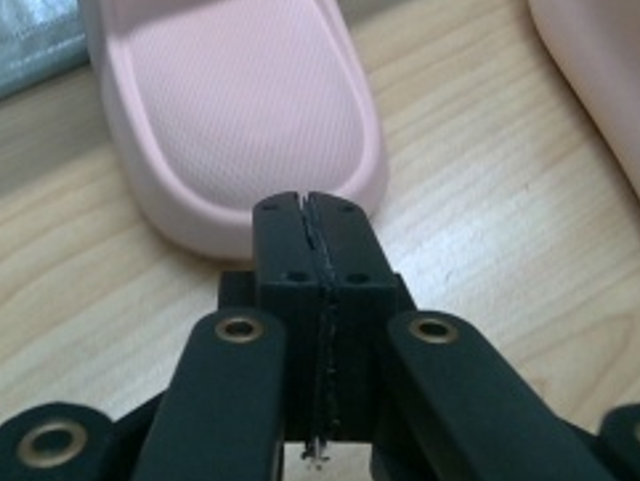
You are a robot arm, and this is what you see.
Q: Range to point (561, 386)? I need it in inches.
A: Roughly 6.9 in.
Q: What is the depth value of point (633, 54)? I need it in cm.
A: Estimated at 21.0 cm.
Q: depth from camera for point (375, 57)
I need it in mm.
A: Estimated at 245 mm.
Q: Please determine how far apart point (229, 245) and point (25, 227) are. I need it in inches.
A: 3.0 in or so.
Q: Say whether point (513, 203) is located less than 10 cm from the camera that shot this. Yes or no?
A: No.
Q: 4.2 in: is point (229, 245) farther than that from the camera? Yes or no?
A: Yes.
